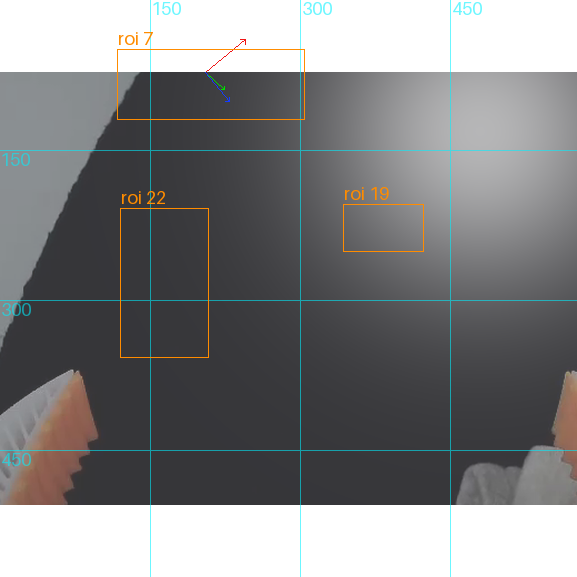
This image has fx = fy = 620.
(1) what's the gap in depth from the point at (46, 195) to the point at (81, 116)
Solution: approx. 6.0 cm
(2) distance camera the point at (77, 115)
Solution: approx. 45.3 cm
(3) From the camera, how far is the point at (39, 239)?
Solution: approx. 36.3 cm
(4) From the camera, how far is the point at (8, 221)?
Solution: approx. 37.4 cm
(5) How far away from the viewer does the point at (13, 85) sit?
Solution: approx. 49.5 cm
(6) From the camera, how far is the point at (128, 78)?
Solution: approx. 48.5 cm
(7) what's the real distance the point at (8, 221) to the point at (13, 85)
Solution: approx. 20.3 cm
